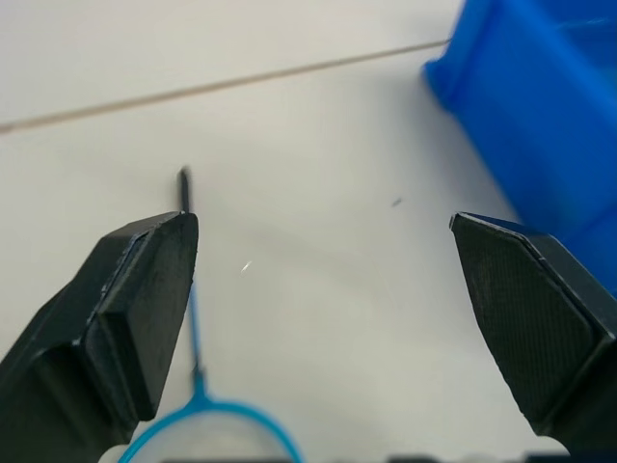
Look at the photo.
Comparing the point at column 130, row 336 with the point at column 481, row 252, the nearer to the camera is the point at column 130, row 336.
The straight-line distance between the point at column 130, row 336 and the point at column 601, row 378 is 7.4 cm.
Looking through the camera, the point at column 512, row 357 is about 7.5 cm away.
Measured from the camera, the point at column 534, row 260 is 6.8 cm away.
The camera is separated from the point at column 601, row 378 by 5.7 cm.
